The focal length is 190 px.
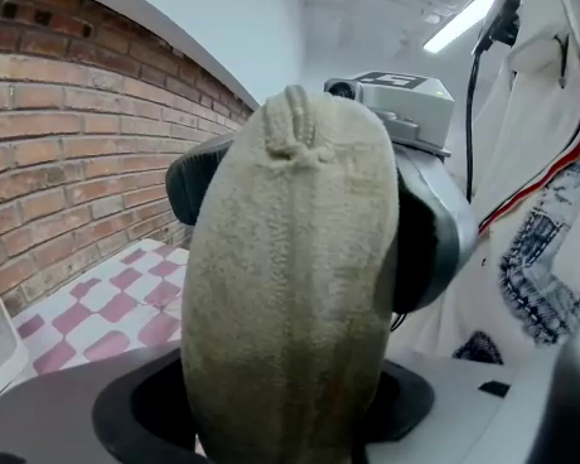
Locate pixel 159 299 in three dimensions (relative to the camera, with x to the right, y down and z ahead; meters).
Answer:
(-0.303, 0.157, 0.366)

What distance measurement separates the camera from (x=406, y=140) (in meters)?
0.101

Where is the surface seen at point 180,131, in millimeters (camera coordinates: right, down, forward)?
(-436, -423, 663)

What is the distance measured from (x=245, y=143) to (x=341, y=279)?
5.6cm

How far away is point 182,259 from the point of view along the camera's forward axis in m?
0.540

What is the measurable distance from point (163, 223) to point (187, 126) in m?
0.433

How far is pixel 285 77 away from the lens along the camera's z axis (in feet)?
4.909

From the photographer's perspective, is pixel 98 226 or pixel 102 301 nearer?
pixel 102 301

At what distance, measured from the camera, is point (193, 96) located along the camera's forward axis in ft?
2.190

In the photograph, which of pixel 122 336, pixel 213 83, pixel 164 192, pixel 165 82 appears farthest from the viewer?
pixel 213 83

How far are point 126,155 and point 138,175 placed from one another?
8.3 centimetres

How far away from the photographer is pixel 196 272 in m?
0.061

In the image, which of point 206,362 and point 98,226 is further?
point 98,226

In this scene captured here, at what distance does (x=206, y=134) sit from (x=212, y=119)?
0.325 ft

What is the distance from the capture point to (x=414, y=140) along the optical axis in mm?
101

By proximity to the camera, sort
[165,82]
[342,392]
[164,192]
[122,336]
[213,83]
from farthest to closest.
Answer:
[213,83] → [164,192] → [165,82] → [122,336] → [342,392]

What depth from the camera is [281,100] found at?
0.204 feet

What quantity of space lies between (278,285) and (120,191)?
2.133 ft

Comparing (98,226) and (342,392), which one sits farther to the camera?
(98,226)

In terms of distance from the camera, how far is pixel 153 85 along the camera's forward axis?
443 mm

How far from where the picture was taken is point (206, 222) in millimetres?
62

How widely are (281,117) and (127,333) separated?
0.437 metres

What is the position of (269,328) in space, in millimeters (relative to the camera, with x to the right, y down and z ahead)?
(-6, 31, 57)
